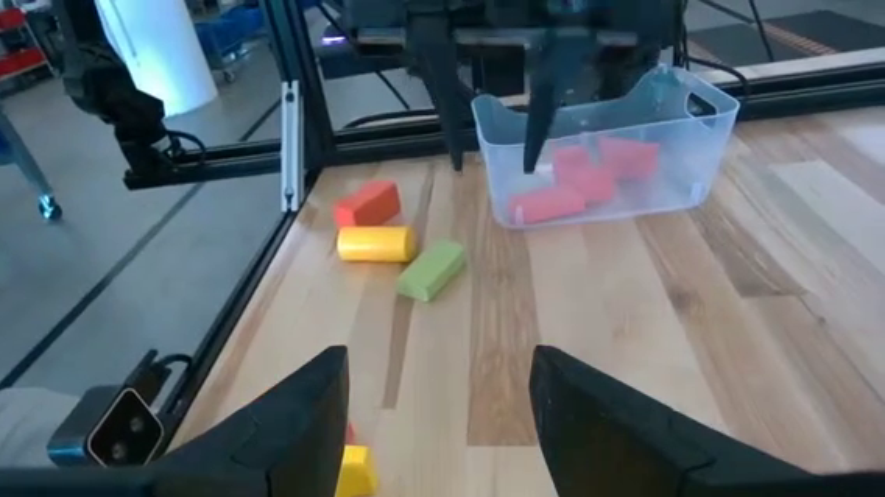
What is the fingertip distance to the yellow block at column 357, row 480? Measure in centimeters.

17.0

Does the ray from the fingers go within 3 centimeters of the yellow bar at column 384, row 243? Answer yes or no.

no

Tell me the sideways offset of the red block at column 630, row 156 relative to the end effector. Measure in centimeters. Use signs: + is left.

-17.3

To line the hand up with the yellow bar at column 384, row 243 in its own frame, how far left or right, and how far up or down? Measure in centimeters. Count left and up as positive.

[1.8, -6.1]

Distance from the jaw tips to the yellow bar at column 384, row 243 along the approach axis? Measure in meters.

0.308

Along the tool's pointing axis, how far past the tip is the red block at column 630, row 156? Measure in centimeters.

30.3

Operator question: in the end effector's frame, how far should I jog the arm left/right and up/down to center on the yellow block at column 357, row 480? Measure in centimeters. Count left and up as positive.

[2.8, -12.8]

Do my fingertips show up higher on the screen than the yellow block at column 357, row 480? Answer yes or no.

yes

